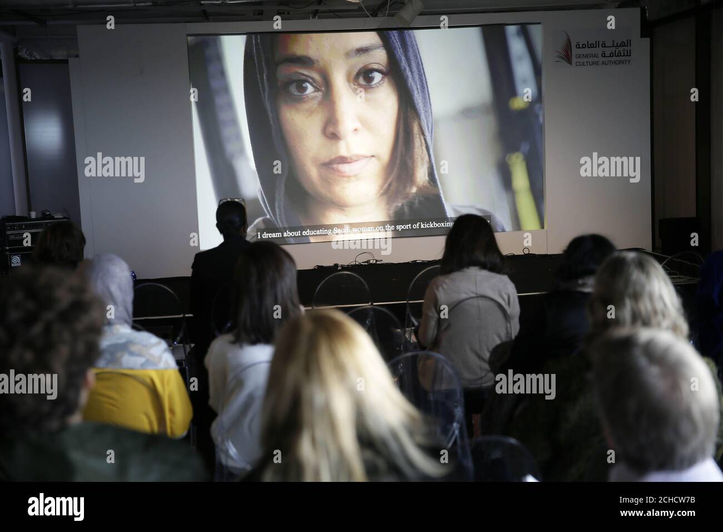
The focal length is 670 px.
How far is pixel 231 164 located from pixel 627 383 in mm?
6315

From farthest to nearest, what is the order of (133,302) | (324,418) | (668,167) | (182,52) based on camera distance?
(668,167) > (182,52) > (133,302) > (324,418)

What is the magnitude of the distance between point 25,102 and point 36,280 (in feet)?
26.9

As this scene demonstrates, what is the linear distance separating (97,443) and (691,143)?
8.20 metres

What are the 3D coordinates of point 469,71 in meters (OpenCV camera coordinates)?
(1.19, -2.13, 7.29)

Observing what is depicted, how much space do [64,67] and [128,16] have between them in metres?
1.07

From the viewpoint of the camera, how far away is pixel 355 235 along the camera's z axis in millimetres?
7344

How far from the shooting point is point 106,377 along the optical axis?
215cm

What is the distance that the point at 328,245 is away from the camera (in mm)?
7336

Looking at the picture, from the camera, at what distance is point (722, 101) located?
7.27m

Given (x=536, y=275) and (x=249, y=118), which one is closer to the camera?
(x=536, y=275)

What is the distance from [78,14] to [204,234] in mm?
3277

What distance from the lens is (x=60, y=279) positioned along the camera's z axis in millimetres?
1184

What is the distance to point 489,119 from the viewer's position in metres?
7.39

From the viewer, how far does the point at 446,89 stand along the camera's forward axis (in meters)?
7.30

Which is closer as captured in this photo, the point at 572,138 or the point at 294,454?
the point at 294,454

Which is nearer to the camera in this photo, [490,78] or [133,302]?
[133,302]

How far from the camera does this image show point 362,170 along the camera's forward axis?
23.9 feet

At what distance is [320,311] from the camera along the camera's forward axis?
4.09 ft

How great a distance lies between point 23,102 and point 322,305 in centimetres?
599

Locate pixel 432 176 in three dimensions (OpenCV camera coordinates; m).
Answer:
(0.78, -0.99, 7.36)

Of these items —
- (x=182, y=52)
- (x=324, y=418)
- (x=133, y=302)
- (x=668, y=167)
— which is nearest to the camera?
(x=324, y=418)

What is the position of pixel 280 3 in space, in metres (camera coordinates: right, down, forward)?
(-0.94, -3.04, 7.70)
